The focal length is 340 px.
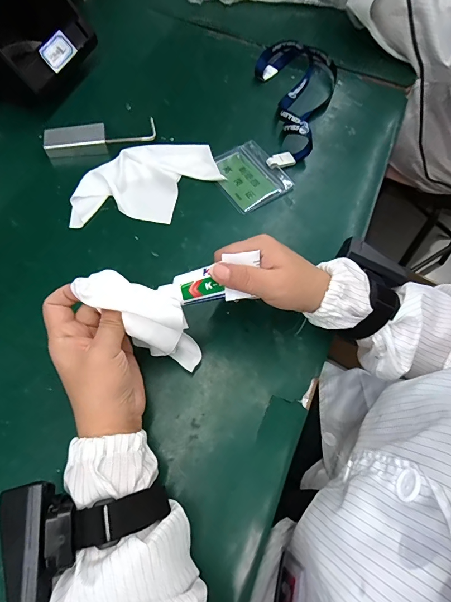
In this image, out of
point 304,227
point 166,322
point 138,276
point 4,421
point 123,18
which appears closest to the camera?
point 166,322

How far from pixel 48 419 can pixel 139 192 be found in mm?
273

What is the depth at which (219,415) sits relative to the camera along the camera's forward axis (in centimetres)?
32.1

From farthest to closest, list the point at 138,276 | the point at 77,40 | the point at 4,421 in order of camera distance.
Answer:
the point at 77,40 → the point at 138,276 → the point at 4,421

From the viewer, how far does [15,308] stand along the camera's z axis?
1.158 feet

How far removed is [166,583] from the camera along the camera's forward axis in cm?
21.8

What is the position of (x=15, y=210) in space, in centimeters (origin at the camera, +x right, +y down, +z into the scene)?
(-25.0, -10.8, 40.9)

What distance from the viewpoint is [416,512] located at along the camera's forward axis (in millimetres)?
195

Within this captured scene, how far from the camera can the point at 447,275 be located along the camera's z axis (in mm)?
1328

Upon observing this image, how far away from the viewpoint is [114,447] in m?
0.247

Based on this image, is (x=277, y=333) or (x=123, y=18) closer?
(x=277, y=333)

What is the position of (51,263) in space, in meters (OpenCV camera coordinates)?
(-0.192, -0.041, 0.379)

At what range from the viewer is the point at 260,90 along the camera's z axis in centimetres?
52.5

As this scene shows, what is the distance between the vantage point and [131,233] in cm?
40.6

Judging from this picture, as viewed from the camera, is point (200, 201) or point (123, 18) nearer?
point (200, 201)

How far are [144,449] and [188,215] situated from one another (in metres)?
0.269

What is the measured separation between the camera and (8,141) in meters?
0.456

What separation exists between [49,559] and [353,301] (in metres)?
0.292

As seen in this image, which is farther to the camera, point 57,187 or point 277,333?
point 57,187

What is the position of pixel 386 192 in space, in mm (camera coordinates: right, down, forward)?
(534, -358, 1141)

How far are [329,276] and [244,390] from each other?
0.134m

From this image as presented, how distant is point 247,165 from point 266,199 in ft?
0.188

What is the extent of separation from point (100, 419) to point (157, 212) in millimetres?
256
